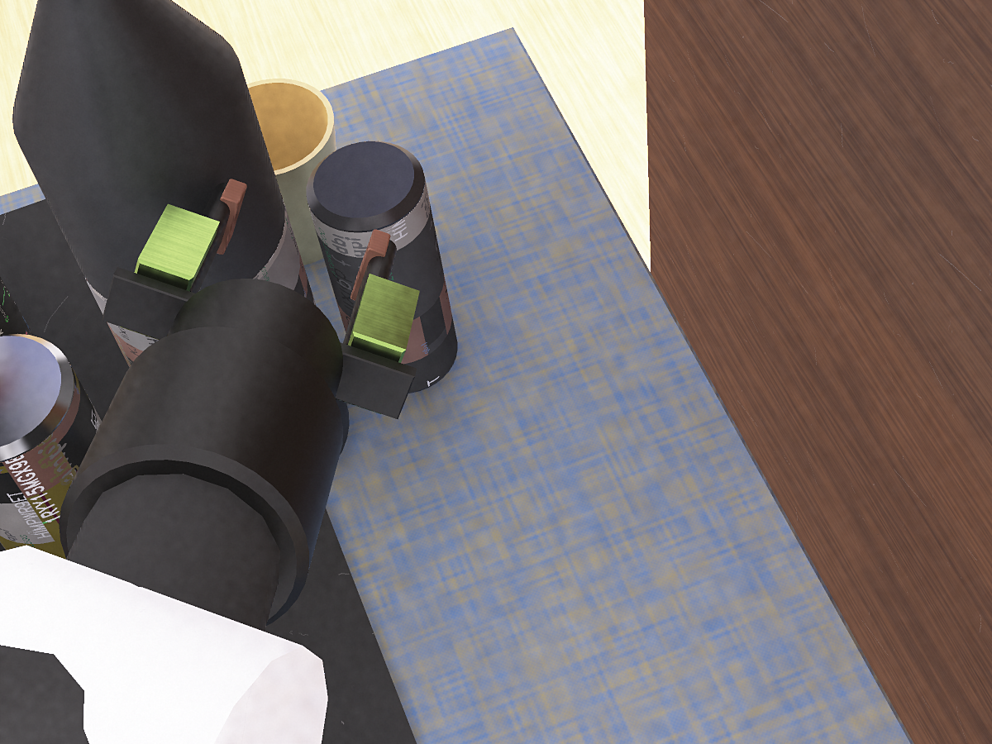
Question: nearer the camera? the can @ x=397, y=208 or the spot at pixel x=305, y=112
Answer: the can @ x=397, y=208

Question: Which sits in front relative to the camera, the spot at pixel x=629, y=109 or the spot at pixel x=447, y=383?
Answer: the spot at pixel x=447, y=383

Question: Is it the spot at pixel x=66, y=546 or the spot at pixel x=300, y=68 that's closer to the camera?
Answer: the spot at pixel x=66, y=546

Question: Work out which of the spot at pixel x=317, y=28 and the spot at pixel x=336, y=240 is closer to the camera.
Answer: the spot at pixel x=336, y=240

